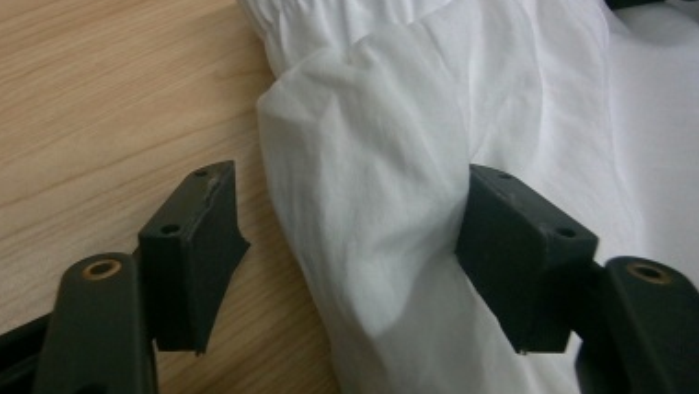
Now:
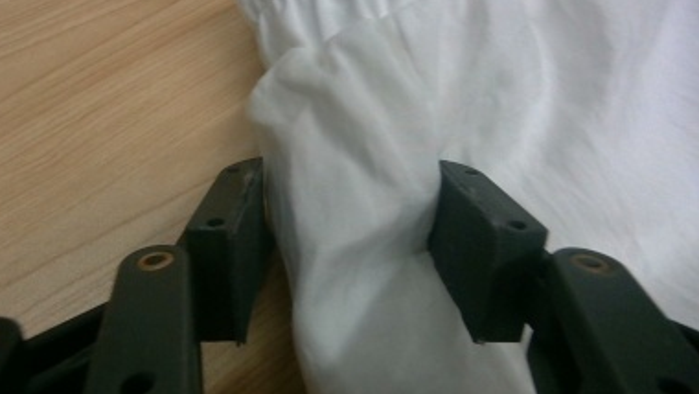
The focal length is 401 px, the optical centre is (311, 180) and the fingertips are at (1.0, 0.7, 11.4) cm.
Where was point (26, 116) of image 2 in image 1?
out of view
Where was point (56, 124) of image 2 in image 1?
out of view
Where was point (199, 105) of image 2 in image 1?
[155, 72]
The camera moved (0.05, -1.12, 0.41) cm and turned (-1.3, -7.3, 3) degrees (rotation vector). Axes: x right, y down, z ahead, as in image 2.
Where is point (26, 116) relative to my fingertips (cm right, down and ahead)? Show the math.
Same point in image 1: out of view, so can't triangulate
Estimated depth ≈ 12.1 cm
Right of the camera = (x - centre x) · depth / focal length = (26 - 311) · 12.1 / 401 = -8.6 cm
Down from the camera = (y - centre y) · depth / focal length = (116 - 180) · 12.1 / 401 = -1.9 cm
From the fingertips = (right, down, depth) - fingertips = (-8.6, -1.9, 12.1) - (1.0, 0.7, 11.4) = (-9.6, -2.6, 0.7) cm
Between the fingers? no
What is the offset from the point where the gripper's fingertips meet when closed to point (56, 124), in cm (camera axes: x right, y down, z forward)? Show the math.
Same point in image 1: out of view, so can't triangulate
Estimated depth ≈ 12.0 cm
Right of the camera = (x - centre x) · depth / focal length = (56 - 311) · 12.0 / 401 = -7.6 cm
Down from the camera = (y - centre y) · depth / focal length = (124 - 180) · 12.0 / 401 = -1.7 cm
From the fingertips = (right, down, depth) - fingertips = (-7.6, -1.7, 12.0) - (1.0, 0.7, 11.4) = (-8.6, -2.4, 0.6) cm
Between the fingers? no
